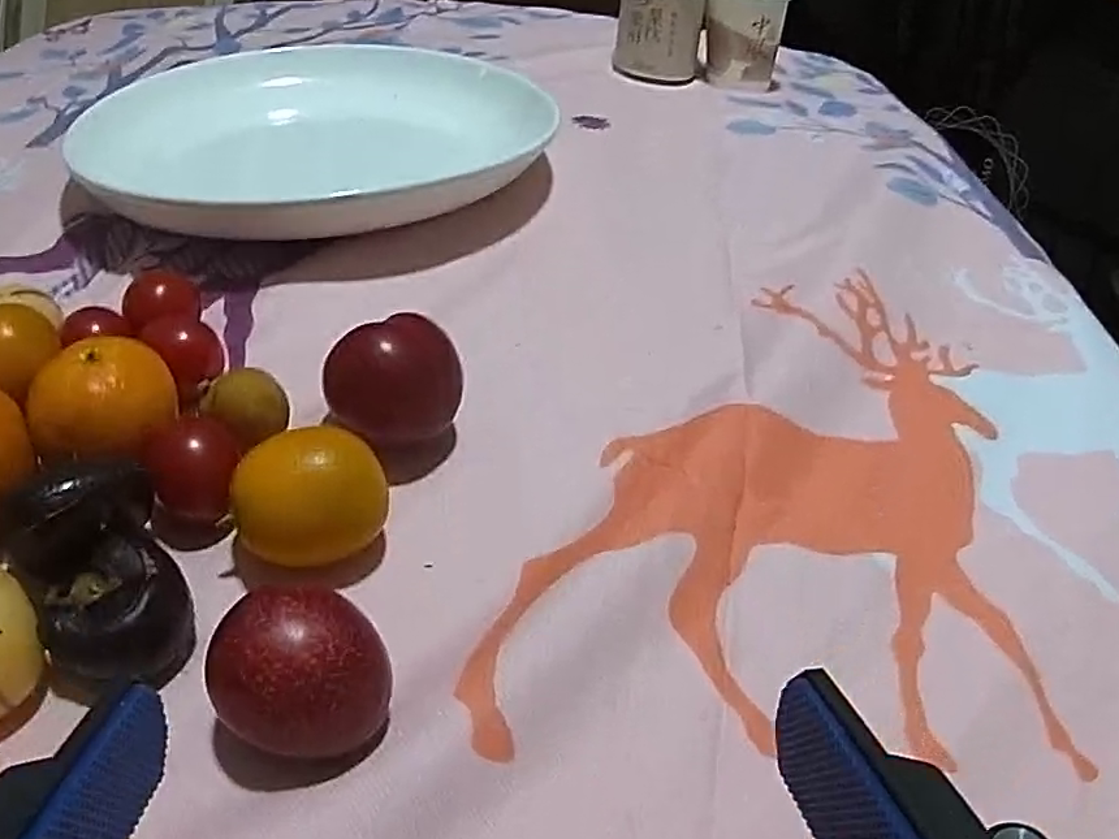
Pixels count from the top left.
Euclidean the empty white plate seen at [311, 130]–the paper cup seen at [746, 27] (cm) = 34.5
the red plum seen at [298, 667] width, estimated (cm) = 3.9
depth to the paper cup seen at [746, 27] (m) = 0.524
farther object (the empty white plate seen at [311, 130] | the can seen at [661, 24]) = can
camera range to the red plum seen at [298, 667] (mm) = 150
